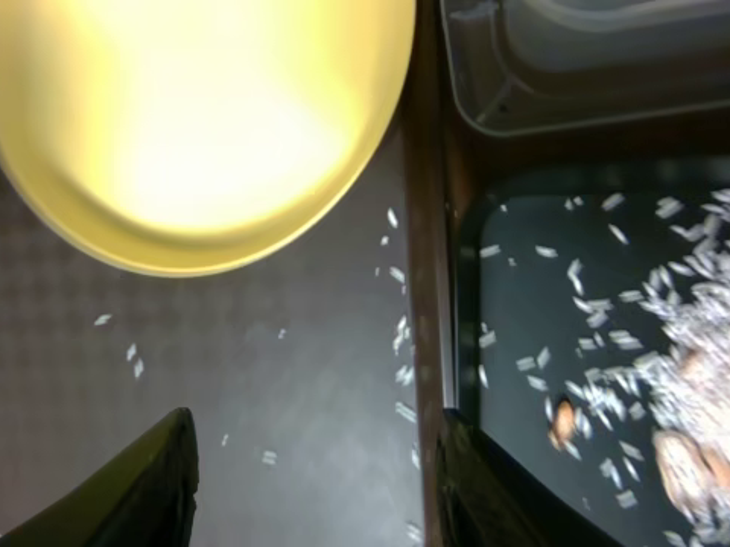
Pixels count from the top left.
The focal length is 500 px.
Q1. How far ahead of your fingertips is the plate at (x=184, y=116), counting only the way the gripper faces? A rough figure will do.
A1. 14 cm

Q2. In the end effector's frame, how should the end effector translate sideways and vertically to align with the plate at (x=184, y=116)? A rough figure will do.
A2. 5 cm left, 4 cm up

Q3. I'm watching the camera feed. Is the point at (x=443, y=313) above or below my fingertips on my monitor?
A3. above

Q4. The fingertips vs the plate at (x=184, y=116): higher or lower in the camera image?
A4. lower

